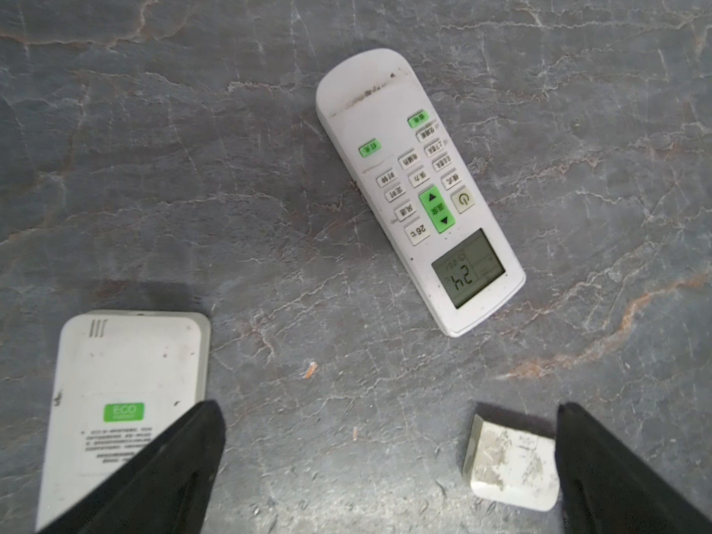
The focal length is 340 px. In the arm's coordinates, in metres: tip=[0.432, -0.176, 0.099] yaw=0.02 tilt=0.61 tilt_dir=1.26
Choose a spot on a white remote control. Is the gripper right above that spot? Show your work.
White remote control: at (126, 410)
Where the gripper would land: (344, 353)
Error right in the image ≈ -0.093 m
Error up in the image ≈ -0.014 m
Image right, in the arm's axes = (cos(yaw), sin(yaw)) = (cos(0.02), sin(0.02)) = (1.000, 0.020)
Image up, in the arm's axes = (-sin(yaw), cos(yaw)) = (-0.020, 1.000)
Move = error right · image right + error up · image up = -0.093 · (1.000, 0.020) + (-0.014) · (-0.020, 1.000) = (-0.093, -0.016) m
Target = tip + move = (0.432, -0.176) + (-0.093, -0.016) = (0.339, -0.192) m
Length of the move = √((-0.093)² + (-0.016)²) = 0.094 m
Lined up (within 0.02 m)? 0.094 ≥ 0.02, so no
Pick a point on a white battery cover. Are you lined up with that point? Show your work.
White battery cover: at (511, 462)
Where the gripper would land: (344, 353)
Error right in the image ≈ 0.090 m
Error up in the image ≈ -0.056 m
Image right, in the arm's axes = (cos(yaw), sin(yaw)) = (cos(0.02), sin(0.02)) = (1.000, 0.020)
Image up, in the arm's axes = (-sin(yaw), cos(yaw)) = (-0.020, 1.000)
Move = error right · image right + error up · image up = 0.090 · (1.000, 0.020) + (-0.056) · (-0.020, 1.000) = (0.091, -0.054) m
Target = tip + move = (0.432, -0.176) + (0.091, -0.054) = (0.523, -0.230) m
Length of the move = √(0.091² + (-0.054)²) = 0.106 m
Lined up (within 0.02 m)? 0.106 ≥ 0.02, so no
